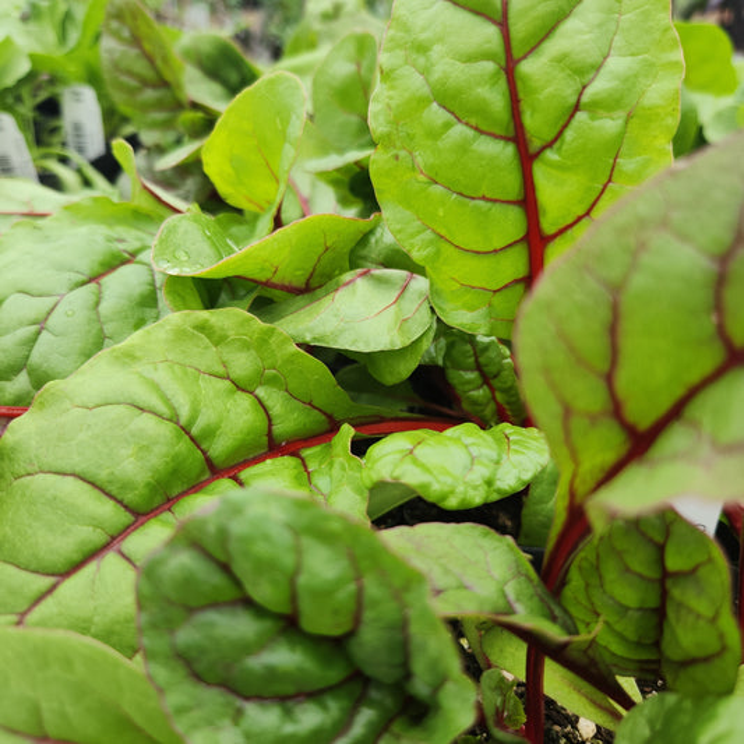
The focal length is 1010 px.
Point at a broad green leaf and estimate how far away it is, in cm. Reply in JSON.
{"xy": [264, 256], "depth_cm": 33.3}
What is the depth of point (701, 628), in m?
0.26
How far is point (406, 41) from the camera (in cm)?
30.6
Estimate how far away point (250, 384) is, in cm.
32.6
